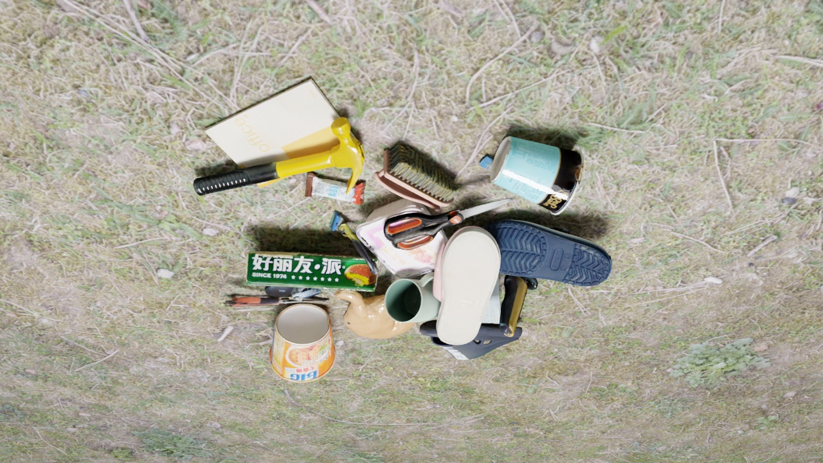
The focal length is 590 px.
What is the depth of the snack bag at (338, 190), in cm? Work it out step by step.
Opposite edges: (305, 184), (363, 192)
Actual size across the line of sight ≈ 10.2 cm
Size in pixels = √((363 - 305)² + (192 - 184)²) = 59 px
Depth = focal length · actual size / size in pixels = 590 · 10.2 / 59 = 102.0 cm
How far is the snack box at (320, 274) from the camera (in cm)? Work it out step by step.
Opposite edges: (247, 269), (377, 276)
Actual size across the line of sight ≈ 25.0 cm
Size in pixels = √((377 - 247)² + (276 - 269)²) = 130 px
Depth = focal length · actual size / size in pixels = 590 · 25.0 / 130 = 113.5 cm
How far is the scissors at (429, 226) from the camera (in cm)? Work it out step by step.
Opposite edges: (384, 226), (511, 199)
Actual size across the line of sight ≈ 21.8 cm
Size in pixels = √((511 - 384)² + (226 - 199)²) = 130 px
Depth = focal length · actual size / size in pixels = 590 · 21.8 / 130 = 98.9 cm
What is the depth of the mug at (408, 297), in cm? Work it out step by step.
Opposite edges: (384, 302), (439, 302)
Actual size across the line of sight ≈ 10.8 cm
Size in pixels = 439 - 384 = 55 px
Depth = focal length · actual size / size in pixels = 590 · 10.8 / 55 = 115.9 cm
